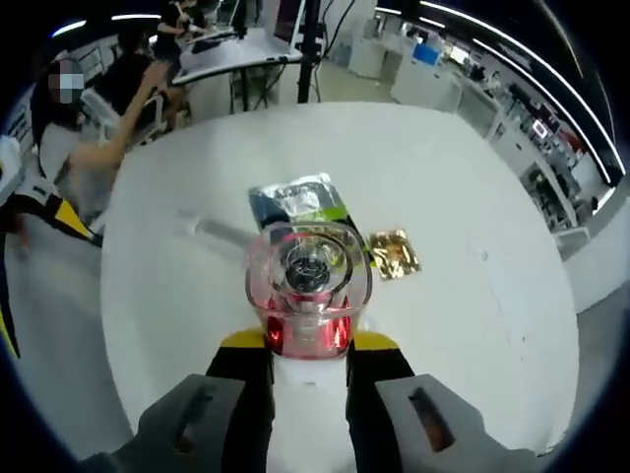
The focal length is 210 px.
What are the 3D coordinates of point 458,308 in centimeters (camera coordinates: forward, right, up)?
(22.6, 20.5, -9.9)

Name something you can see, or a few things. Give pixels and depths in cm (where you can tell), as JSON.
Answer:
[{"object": "white pump bottle", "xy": [307, 286]}, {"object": "table", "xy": [162, 177], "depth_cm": 28.2}]

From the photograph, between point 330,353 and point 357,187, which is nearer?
point 330,353

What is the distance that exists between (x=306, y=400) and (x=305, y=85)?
71.9cm

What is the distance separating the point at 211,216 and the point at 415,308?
28.9cm

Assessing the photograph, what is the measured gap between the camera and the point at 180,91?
1.062 m

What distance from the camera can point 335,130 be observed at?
38.2 centimetres

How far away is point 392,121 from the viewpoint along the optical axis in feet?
1.460

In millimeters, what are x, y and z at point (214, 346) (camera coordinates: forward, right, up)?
(180, -102, -114)

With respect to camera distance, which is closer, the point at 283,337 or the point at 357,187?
the point at 283,337

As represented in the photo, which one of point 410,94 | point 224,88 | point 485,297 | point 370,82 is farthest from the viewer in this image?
point 370,82

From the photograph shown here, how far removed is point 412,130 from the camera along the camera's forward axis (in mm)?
442

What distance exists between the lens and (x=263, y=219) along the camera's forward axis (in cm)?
26.0

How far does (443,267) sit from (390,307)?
4.37 inches

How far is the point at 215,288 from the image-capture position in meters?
0.211

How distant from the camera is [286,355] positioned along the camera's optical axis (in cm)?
8.3

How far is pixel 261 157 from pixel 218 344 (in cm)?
28.1

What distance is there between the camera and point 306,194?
0.287 meters
